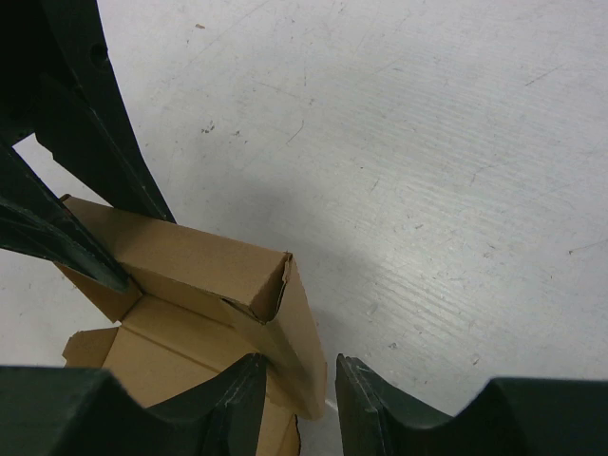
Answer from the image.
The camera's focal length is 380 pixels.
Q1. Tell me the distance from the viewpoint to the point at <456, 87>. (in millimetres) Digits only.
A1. 220

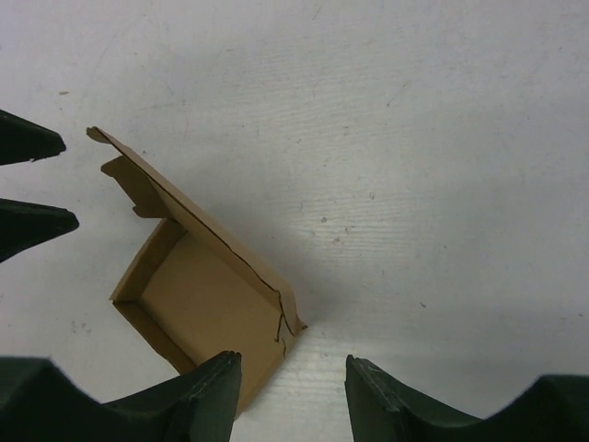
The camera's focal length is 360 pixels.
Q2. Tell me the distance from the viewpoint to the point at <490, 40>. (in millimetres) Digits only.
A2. 239

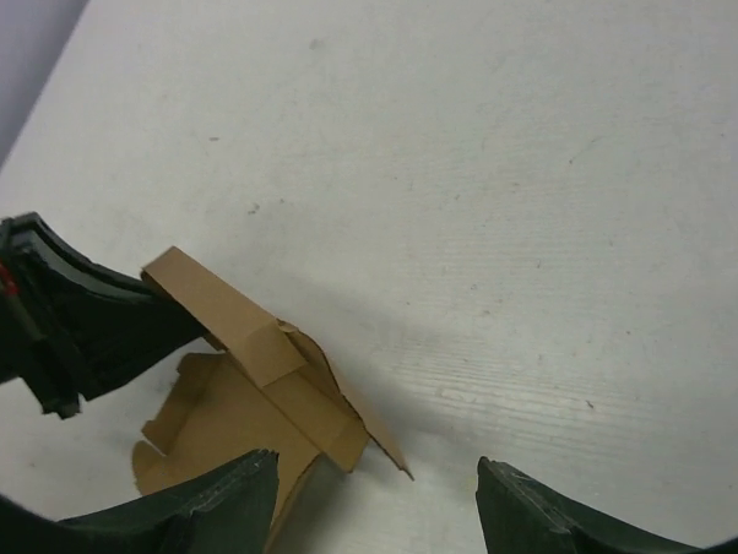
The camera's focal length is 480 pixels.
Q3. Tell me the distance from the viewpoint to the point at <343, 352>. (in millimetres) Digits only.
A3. 288

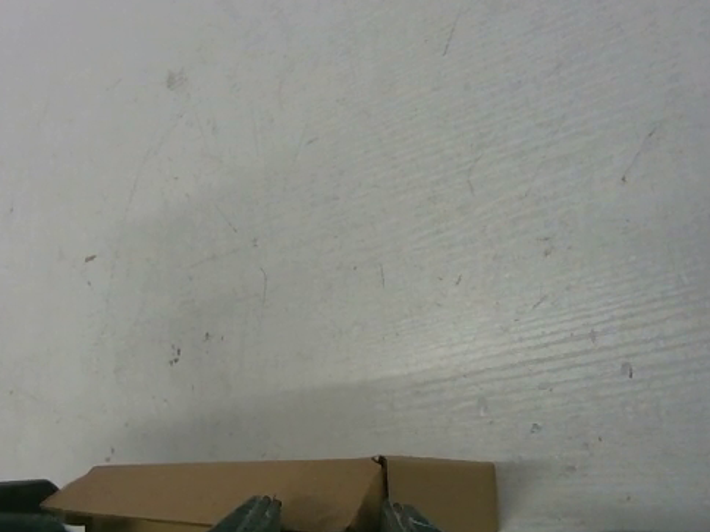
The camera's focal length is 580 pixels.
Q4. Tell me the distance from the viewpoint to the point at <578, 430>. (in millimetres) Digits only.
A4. 196

